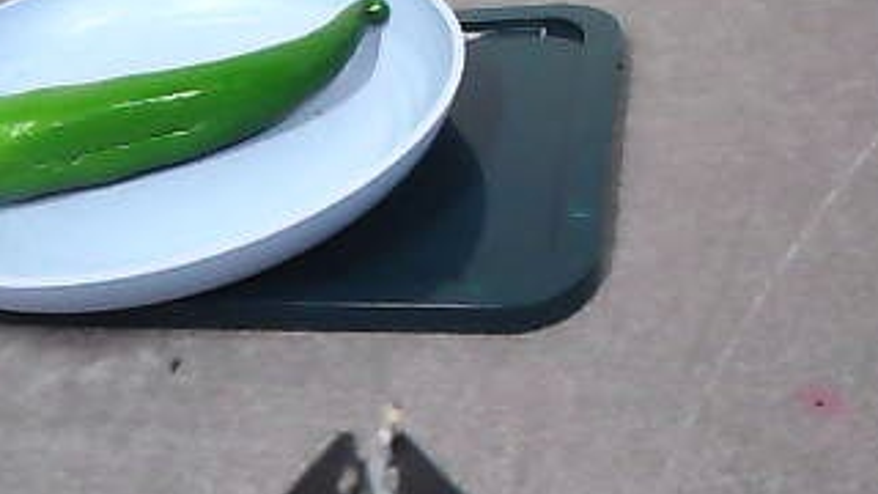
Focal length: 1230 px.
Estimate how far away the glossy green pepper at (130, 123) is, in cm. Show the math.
Physical span ≈ 2.9 cm
Edge pixels: (119, 78), (143, 171)
Span in the image = √((143 − 119)² + (171 − 78)²) = 96 px
Depth = focal length × physical span ÷ span in the image = 1230 × 2.9 ÷ 96 = 37.2 cm
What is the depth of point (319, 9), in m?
0.430
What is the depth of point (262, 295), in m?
0.334
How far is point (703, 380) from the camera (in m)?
0.293
